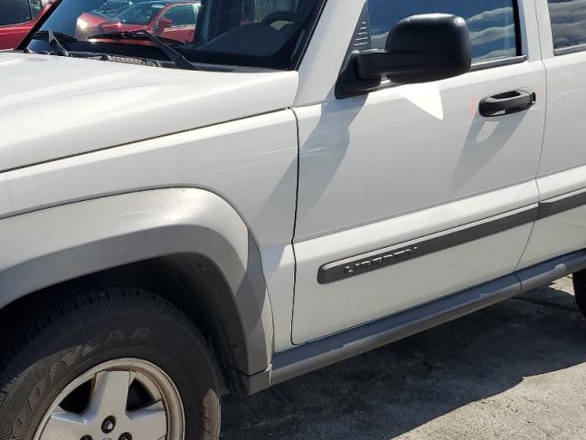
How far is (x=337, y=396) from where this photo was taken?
398 centimetres

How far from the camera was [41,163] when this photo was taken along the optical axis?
2302 millimetres

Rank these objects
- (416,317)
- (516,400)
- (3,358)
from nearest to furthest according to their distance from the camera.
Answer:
(3,358)
(416,317)
(516,400)

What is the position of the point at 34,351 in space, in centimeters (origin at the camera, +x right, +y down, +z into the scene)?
(-64, 33, 224)

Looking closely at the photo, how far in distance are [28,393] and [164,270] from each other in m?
0.59

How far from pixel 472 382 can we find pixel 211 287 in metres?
1.91

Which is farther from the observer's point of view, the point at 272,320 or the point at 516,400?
the point at 516,400

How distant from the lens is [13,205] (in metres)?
2.23

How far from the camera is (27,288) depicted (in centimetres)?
218

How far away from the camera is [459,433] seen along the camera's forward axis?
3702 millimetres

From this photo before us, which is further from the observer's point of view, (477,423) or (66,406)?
(477,423)

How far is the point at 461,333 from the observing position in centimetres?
475

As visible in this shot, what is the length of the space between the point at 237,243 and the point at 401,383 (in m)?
1.74

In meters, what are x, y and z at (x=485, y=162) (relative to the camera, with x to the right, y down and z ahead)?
(0.68, -0.20, 3.41)

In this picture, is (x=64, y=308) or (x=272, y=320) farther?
(x=272, y=320)

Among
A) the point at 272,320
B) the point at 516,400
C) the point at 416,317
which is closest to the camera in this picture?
the point at 272,320

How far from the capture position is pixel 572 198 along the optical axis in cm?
385

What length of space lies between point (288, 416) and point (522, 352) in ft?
4.47

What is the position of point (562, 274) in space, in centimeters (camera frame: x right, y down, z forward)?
(113, 23, 401)

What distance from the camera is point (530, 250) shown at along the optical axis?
381 cm

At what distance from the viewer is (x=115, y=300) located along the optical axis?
7.88ft

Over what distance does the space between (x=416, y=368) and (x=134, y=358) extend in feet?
6.88

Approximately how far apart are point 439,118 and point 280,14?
637 mm
